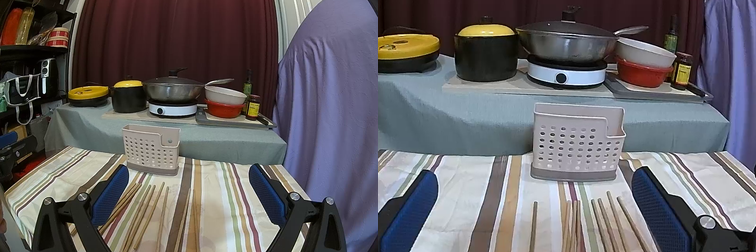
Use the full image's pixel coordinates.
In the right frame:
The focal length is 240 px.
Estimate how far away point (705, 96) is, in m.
0.690
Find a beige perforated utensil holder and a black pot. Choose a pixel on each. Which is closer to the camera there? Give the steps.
Beige perforated utensil holder: pixel (577, 148), depth ~ 45.3 cm
Black pot: pixel (486, 55), depth ~ 70.1 cm
Depths: 45.3 < 70.1
Answer: beige perforated utensil holder
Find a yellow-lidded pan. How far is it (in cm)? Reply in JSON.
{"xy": [400, 49], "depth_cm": 65.4}
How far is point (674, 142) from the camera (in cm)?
63.5
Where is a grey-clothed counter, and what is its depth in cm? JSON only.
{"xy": [414, 107], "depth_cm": 61.2}
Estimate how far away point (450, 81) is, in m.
0.728
